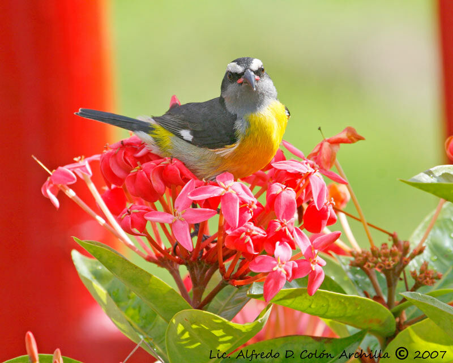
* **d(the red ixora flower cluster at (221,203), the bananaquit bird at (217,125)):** 4.1 in
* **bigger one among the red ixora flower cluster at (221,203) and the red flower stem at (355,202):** the red ixora flower cluster
